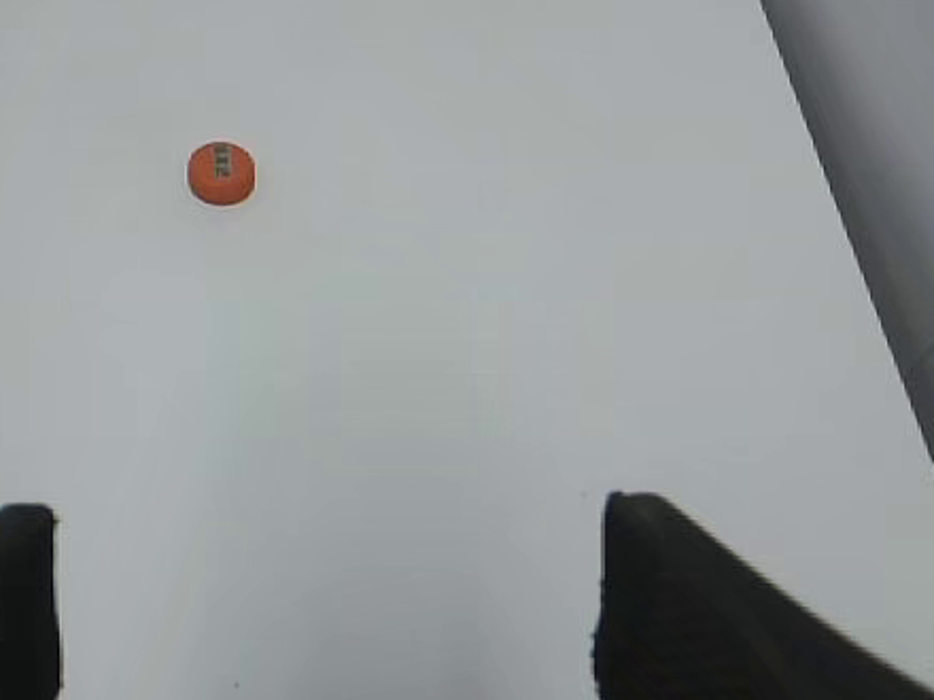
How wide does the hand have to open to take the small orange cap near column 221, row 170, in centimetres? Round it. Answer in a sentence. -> A grasp on the small orange cap near column 221, row 170 requires a jaw opening of about 3 centimetres.
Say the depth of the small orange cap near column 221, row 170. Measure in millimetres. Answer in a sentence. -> The distance between the lens and the small orange cap near column 221, row 170 is 444 millimetres.
